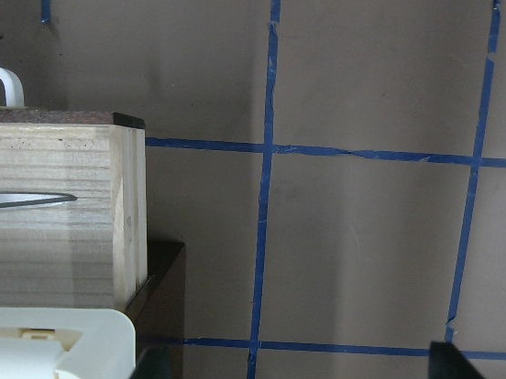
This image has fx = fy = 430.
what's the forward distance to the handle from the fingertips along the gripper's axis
Around 8.4 inches.
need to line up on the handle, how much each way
8.9 inches left, 5.2 inches up.
